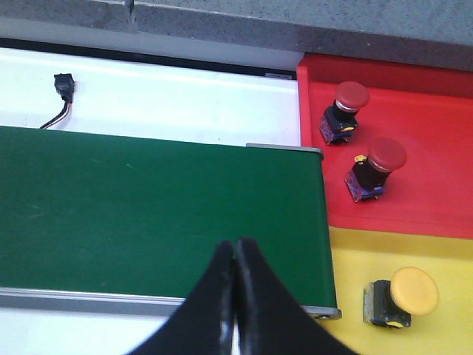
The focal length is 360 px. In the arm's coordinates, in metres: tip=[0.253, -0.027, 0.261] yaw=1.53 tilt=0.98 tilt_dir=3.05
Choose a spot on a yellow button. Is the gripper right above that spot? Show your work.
Yellow button: pixel (414, 292)
Spot straight below the gripper: below the image
Gap right in the image ≈ 0.147 m
Gap up in the image ≈ 0.045 m
Image right, in the arm's axes = (cos(yaw), sin(yaw)) = (cos(1.53), sin(1.53)) = (0.041, 0.999)
Image up, in the arm's axes = (-sin(yaw), cos(yaw)) = (-0.999, 0.041)
Move = gap right * image right + gap up * image up = 0.147 * (0.041, 0.999) + 0.045 * (-0.999, 0.041) = (-0.039, 0.149) m
New position = tip + move = (0.253, -0.027) + (-0.039, 0.149) = (0.214, 0.122) m
Length of the move = sqrt((-0.039)^2 + 0.149^2) = 0.154 m
Lined up (within 0.02 m)? 0.154 >= 0.02, so no
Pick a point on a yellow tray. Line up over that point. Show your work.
Yellow tray: pixel (368, 257)
Spot straight below the gripper: below the image
Gap right in the image ≈ 0.148 m
Gap up in the image ≈ 0.102 m
Image right, in the arm's axes = (cos(yaw), sin(yaw)) = (cos(1.53), sin(1.53)) = (0.041, 0.999)
Image up, in the arm's axes = (-sin(yaw), cos(yaw)) = (-0.999, 0.041)
Move = gap right * image right + gap up * image up = 0.148 * (0.041, 0.999) + 0.102 * (-0.999, 0.041) = (-0.096, 0.152) m
New position = tip + move = (0.253, -0.027) + (-0.096, 0.152) = (0.157, 0.125) m
Length of the move = sqrt((-0.096)^2 + 0.152^2) = 0.180 m
Lined up before the move (within 0.02 m)? 0.180 >= 0.02, so no
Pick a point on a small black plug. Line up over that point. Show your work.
Small black plug: pixel (63, 80)
Spot straight below the gripper: below the image
Gap right in the image ≈ -0.203 m
Gap up in the image ≈ 0.314 m
Image right, in the arm's axes = (cos(yaw), sin(yaw)) = (cos(1.53), sin(1.53)) = (0.041, 0.999)
Image up, in the arm's axes = (-sin(yaw), cos(yaw)) = (-0.999, 0.041)
Move = gap right * image right + gap up * image up = -0.203 * (0.041, 0.999) + 0.314 * (-0.999, 0.041) = (-0.322, -0.190) m
New position = tip + move = (0.253, -0.027) + (-0.322, -0.190) = (-0.069, -0.217) m
Length of the move = sqrt((-0.322)^2 + (-0.190)^2) = 0.374 m
Lined up before the move (within 0.02 m)? 0.374 >= 0.02, so no
